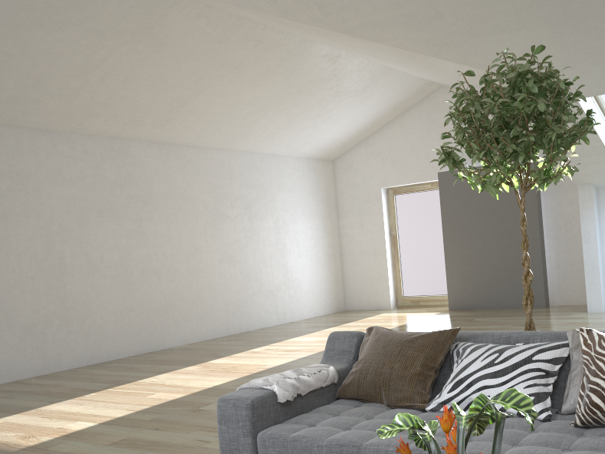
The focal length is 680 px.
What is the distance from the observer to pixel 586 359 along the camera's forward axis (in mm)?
2394

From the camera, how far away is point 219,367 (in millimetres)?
7133

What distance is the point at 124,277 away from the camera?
8808 mm

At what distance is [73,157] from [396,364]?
6452mm

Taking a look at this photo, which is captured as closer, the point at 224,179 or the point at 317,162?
the point at 224,179

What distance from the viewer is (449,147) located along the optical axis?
3.31m

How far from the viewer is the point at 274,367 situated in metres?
6.79

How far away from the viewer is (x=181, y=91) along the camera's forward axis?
8.44 meters

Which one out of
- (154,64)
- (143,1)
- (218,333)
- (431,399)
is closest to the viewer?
(431,399)

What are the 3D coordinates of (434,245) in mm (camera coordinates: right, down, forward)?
(2269, 309, 11564)

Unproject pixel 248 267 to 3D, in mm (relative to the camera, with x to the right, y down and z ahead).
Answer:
(-818, 624, 10583)

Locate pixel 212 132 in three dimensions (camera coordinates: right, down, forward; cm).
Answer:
(-125, -132, 975)

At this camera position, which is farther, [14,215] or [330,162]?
[330,162]

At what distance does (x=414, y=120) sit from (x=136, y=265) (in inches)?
208

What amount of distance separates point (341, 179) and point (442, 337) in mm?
9612

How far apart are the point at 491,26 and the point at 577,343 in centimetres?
424

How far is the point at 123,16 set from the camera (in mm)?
6795

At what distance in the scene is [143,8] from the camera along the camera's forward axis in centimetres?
679

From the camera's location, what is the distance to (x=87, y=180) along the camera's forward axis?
8.54 metres

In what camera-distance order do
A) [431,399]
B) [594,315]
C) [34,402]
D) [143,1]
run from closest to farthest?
[431,399] < [34,402] < [143,1] < [594,315]

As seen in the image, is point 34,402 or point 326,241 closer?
point 34,402

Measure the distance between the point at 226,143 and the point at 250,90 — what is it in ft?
4.63

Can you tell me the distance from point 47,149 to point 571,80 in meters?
5.84
